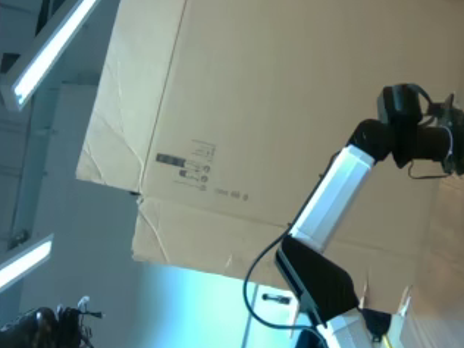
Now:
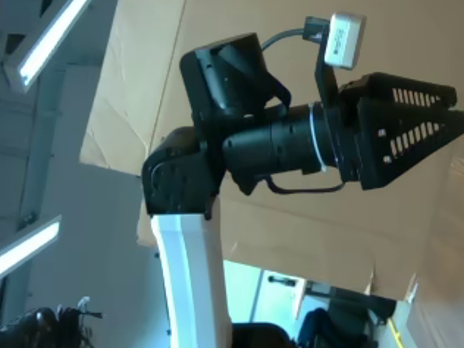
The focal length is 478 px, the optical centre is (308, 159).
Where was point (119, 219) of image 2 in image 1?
[113, 236]
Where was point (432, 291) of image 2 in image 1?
[424, 303]
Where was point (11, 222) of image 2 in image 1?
[2, 241]
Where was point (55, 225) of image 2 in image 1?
[47, 244]
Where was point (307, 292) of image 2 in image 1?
[301, 310]
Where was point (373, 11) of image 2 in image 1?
[364, 31]
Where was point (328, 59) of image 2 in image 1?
moved
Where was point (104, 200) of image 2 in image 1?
[98, 218]
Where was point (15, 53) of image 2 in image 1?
[10, 72]
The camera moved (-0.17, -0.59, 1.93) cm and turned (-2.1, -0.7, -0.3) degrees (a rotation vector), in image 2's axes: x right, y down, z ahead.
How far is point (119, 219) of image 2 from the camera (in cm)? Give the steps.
In image 1: (113, 236)
Lens distortion: small
Without the rotation = (113, 236) rotated by (2.1, 0.7, 0.3) degrees = (120, 217)
Disparity in y = 217 − 219 = -2 px, too small to triangulate
Estimated depth ≈ 339.0 cm
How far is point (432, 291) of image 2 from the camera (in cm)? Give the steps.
In image 1: (424, 303)
Lens distortion: small
Without the rotation = (424, 303) rotated by (2.1, 0.7, 0.3) degrees = (428, 285)
Disparity in y = 285 − 291 = -6 px, too small to triangulate
Estimated depth ≈ 96.9 cm
